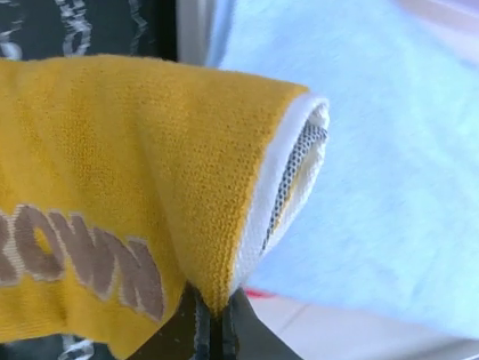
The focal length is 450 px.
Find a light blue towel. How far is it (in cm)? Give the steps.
Pixel: (423, 225)
Endpoints: (343, 307), (407, 14)
Apparent size = sqrt((407 - 343)^2 + (307 - 14)^2) = 300 px
Physical size: about 17.9 cm
Distance from the camera = focal length * physical size / apparent size = 450 * 17.9 / 300 = 26.8 cm
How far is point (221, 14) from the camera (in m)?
0.217
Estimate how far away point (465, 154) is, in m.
0.297
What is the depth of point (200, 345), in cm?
8.9
